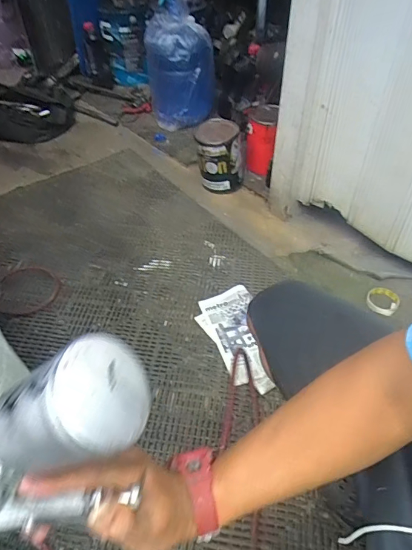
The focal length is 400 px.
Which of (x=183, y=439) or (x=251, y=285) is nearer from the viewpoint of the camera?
(x=183, y=439)

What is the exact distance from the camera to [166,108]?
5.782 feet

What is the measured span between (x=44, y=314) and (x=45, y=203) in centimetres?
52.9

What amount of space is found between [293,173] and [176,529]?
104.5cm

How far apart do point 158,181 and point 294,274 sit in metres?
0.660

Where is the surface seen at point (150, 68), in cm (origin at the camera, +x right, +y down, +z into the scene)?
(-23.4, -86.8, 167.3)

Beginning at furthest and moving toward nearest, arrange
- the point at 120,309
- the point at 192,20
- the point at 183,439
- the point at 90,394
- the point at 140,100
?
the point at 140,100 > the point at 192,20 > the point at 120,309 > the point at 183,439 > the point at 90,394

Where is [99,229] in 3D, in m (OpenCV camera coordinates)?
(-0.360, -0.155, 1.341)

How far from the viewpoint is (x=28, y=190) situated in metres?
1.470

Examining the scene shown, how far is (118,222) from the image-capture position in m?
1.360

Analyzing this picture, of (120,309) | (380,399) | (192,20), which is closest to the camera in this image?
(380,399)

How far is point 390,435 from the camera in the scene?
35.3 cm

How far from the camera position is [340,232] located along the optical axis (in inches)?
49.20

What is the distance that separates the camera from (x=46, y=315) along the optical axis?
107.2 centimetres

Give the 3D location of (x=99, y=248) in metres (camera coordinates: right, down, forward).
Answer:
(-0.342, -0.084, 1.268)

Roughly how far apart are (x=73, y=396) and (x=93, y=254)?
3.419 feet

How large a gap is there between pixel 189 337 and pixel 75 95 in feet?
5.381

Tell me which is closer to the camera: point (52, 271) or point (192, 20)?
point (52, 271)

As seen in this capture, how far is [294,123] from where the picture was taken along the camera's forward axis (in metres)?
1.109

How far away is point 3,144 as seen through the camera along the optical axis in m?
1.751

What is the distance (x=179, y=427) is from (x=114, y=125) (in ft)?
4.781

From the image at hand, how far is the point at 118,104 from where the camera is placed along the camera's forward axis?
197.1cm

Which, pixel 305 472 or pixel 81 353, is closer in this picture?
pixel 81 353
